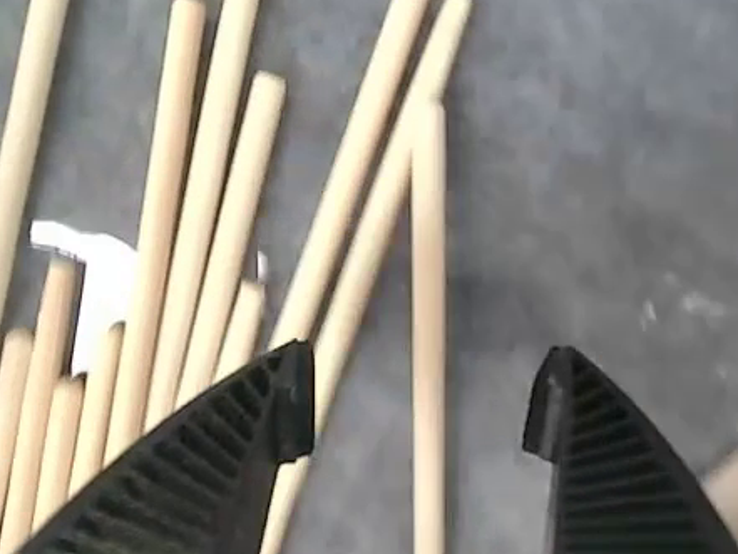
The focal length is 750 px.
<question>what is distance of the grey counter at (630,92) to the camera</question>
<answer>The estimated depth of the grey counter at (630,92) from the camera is 134 millimetres.</answer>
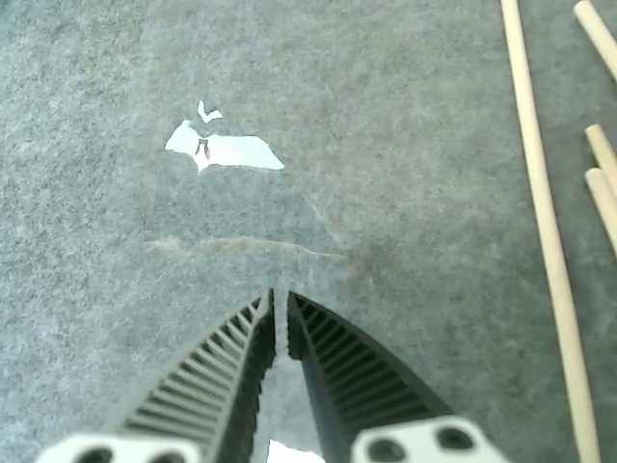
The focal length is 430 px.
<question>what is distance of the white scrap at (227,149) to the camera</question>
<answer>The estimated depth of the white scrap at (227,149) from the camera is 196 millimetres.</answer>
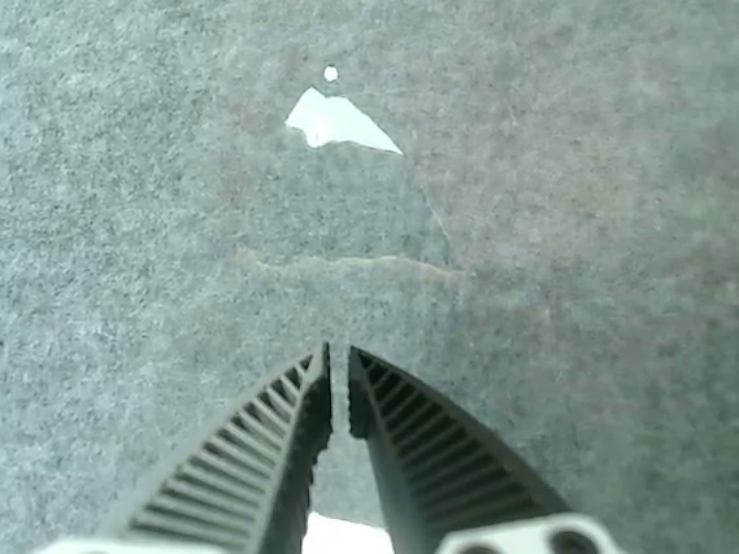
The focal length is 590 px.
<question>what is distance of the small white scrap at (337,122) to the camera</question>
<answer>The estimated depth of the small white scrap at (337,122) from the camera is 192 millimetres.</answer>
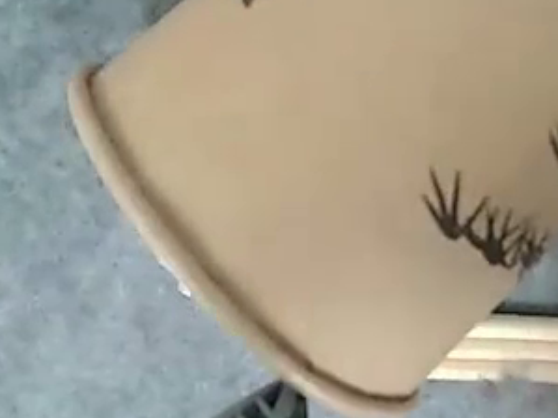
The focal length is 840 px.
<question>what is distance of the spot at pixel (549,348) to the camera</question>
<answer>The estimated depth of the spot at pixel (549,348) from the camera is 190 millimetres.</answer>
